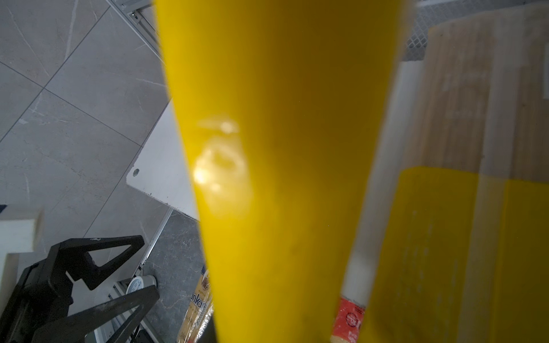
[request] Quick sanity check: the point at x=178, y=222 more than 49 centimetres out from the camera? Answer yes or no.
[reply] yes
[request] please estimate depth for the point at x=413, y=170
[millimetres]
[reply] roughly 121 millimetres
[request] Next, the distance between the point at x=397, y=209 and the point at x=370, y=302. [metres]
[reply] roughly 0.064 metres
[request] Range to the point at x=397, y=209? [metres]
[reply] roughly 0.118 metres
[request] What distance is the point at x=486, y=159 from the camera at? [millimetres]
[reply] roughly 103 millimetres
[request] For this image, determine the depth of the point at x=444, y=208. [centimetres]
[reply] roughly 10.4 centimetres
